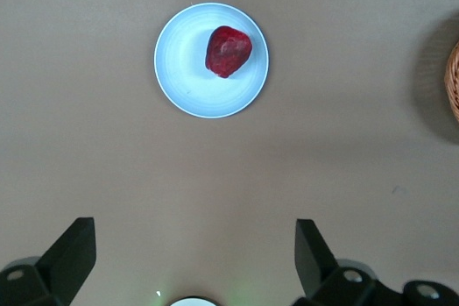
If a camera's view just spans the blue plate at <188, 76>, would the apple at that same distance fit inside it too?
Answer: yes
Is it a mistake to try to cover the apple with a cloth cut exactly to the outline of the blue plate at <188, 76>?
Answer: no
